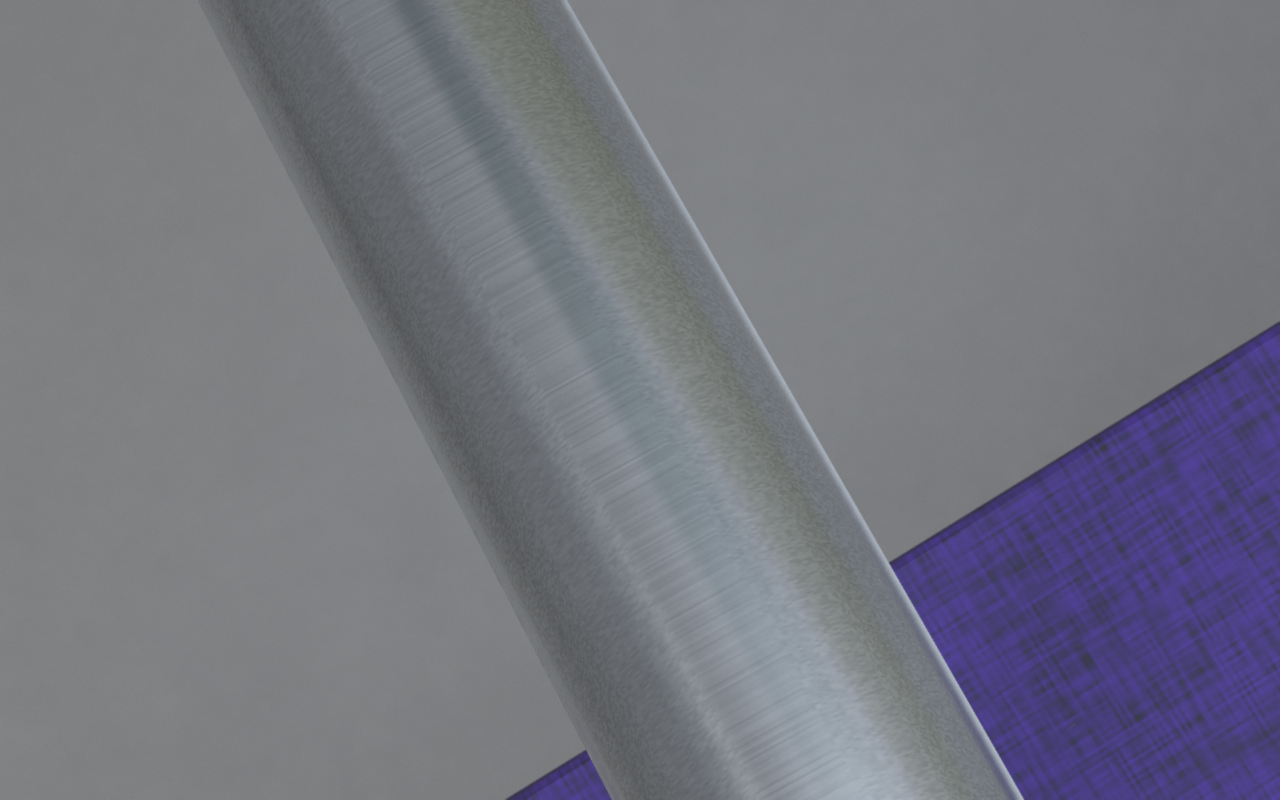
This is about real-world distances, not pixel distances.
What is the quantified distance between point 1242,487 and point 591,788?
195mm

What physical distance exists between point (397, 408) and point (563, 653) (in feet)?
5.180

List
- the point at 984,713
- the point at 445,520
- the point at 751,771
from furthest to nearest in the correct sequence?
the point at 445,520, the point at 984,713, the point at 751,771

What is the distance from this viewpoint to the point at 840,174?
81.79 inches

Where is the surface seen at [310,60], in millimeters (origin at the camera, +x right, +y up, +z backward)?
(-42, 43, -531)

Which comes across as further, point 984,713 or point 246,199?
point 246,199

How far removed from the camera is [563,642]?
0.499 metres

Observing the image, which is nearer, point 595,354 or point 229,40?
point 595,354

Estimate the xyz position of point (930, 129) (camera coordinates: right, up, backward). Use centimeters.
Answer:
(14.5, 13.5, -207.8)

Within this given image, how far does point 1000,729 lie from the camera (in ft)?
3.715

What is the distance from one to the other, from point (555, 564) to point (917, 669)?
0.045 meters

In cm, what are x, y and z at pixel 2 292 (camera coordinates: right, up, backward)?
(-31.8, 5.4, -207.6)

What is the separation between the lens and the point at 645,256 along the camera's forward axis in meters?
0.512

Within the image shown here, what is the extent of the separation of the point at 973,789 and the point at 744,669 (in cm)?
3.0

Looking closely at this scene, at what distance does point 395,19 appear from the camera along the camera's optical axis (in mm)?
527

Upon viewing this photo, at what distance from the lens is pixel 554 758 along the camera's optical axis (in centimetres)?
206.8

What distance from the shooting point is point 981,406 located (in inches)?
81.64

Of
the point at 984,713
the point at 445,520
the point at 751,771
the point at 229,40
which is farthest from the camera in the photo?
the point at 445,520

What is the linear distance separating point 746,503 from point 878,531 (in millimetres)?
1583

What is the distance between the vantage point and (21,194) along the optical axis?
2.077 m

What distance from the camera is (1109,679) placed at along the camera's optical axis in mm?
1133

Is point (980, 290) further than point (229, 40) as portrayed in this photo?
Yes

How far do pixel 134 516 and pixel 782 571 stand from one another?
1606mm
